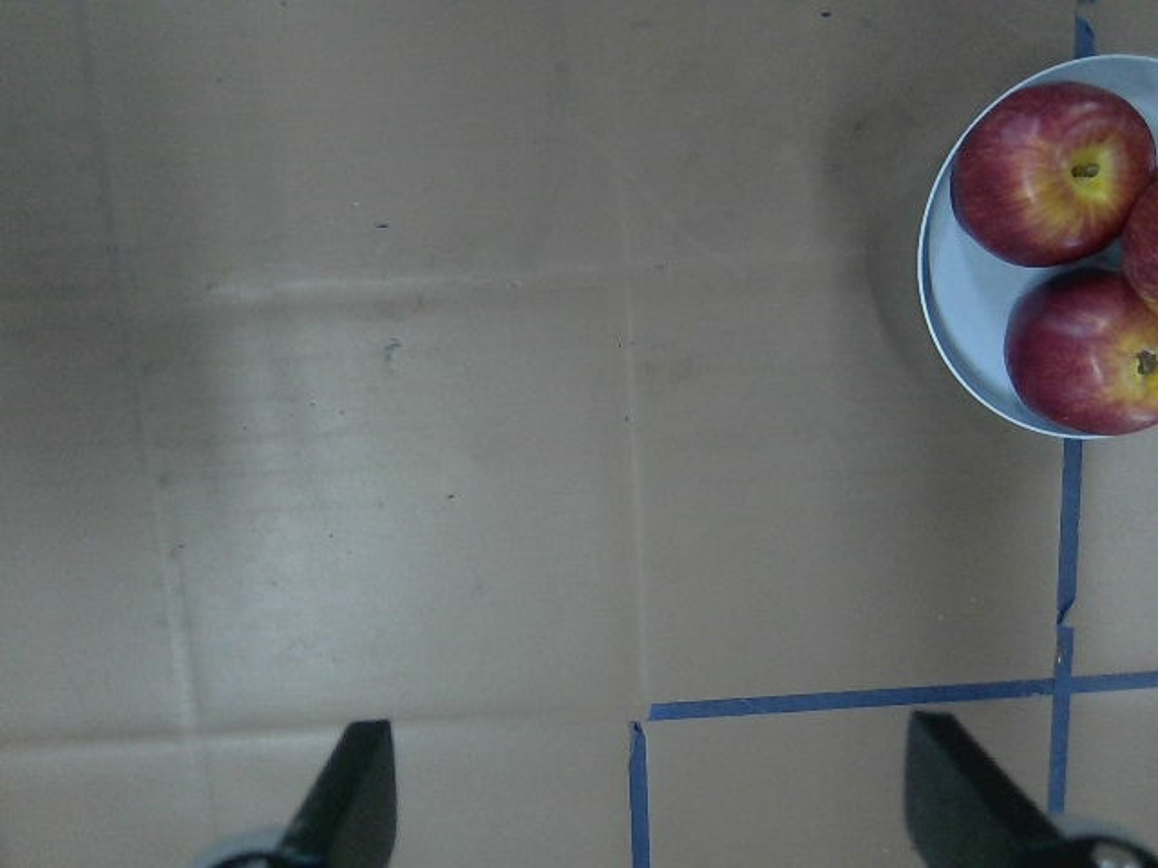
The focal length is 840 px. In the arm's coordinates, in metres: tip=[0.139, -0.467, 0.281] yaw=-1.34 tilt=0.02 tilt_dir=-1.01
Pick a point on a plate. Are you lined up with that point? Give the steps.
Plate: at (970, 290)
Where the gripper would land: (600, 495)
Error right in the image ≈ 0.187 m
Error up in the image ≈ 0.101 m
Image right, in the arm's axes = (cos(yaw), sin(yaw)) = (cos(-1.34), sin(-1.34)) = (0.229, -0.973)
Image up, in the arm's axes = (-sin(yaw), cos(yaw)) = (0.973, 0.229)
Move = error right * image right + error up * image up = 0.187 * (0.229, -0.973) + 0.101 * (0.973, 0.229) = (0.141, -0.159) m
Target = tip + move = (0.139, -0.467) + (0.141, -0.159) = (0.280, -0.626) m
Length of the move = sqrt(0.141^2 + (-0.159)^2) = 0.213 m
Lined up (within 0.02 m)? 0.213 >= 0.02, so no
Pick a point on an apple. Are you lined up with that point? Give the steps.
Apple: at (1052, 170)
Where the gripper would land: (600, 495)
Error right in the image ≈ 0.188 m
Error up in the image ≈ 0.145 m
Image right, in the arm's axes = (cos(yaw), sin(yaw)) = (cos(-1.34), sin(-1.34)) = (0.229, -0.973)
Image up, in the arm's axes = (-sin(yaw), cos(yaw)) = (0.973, 0.229)
Move = error right * image right + error up * image up = 0.188 * (0.229, -0.973) + 0.145 * (0.973, 0.229) = (0.184, -0.150) m
Target = tip + move = (0.139, -0.467) + (0.184, -0.150) = (0.323, -0.617) m
Length of the move = sqrt(0.184^2 + (-0.150)^2) = 0.237 m
Lined up (within 0.02 m)? 0.237 >= 0.02, so no
